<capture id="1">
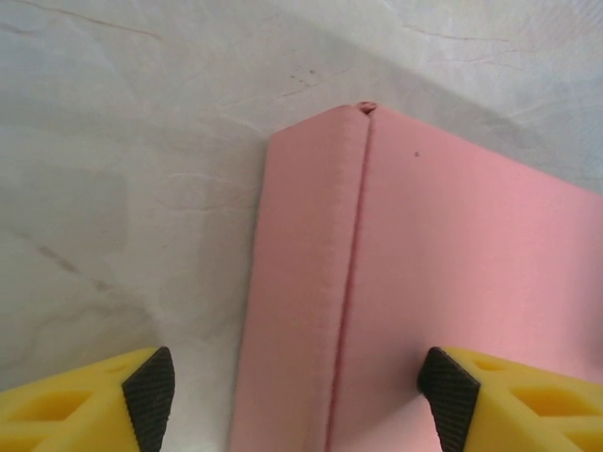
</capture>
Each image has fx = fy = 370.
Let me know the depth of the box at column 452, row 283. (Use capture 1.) Its depth is about 9.8 cm.
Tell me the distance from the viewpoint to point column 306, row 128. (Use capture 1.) It's roughly 9.1 cm from the lens.
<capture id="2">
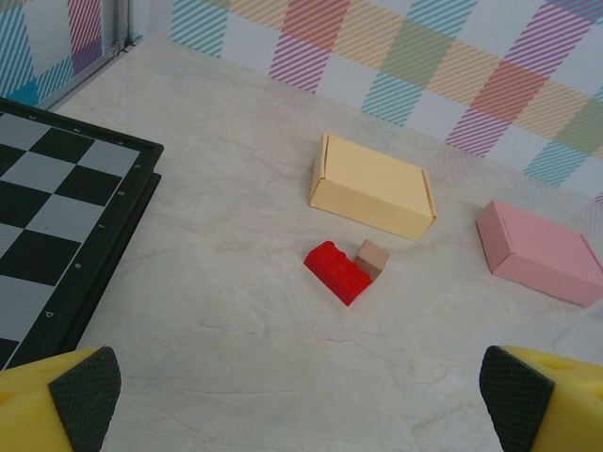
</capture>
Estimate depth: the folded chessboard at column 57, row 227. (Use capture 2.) 27.4 cm or so.
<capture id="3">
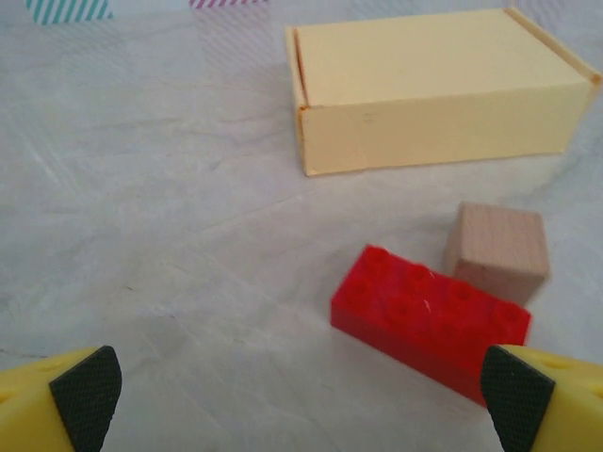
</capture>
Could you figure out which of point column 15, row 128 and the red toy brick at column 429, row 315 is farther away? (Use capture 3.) Point column 15, row 128 is further.
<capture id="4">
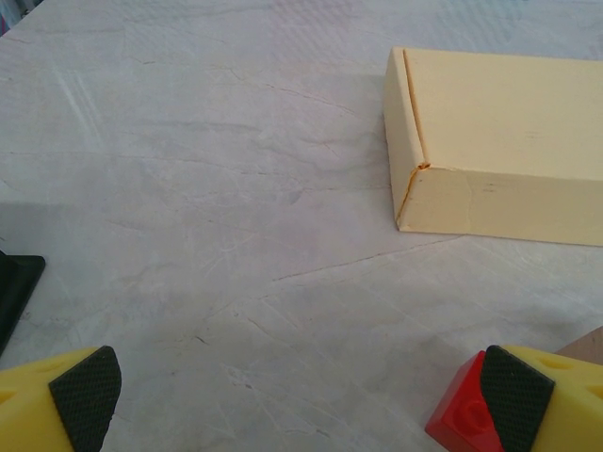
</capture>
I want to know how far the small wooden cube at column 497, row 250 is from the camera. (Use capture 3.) 13.1 cm from the camera.
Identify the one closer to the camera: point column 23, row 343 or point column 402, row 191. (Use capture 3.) Should be point column 23, row 343.
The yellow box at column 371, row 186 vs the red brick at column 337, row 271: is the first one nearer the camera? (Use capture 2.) nope
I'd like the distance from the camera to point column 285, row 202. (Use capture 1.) Close to 9.6 cm.
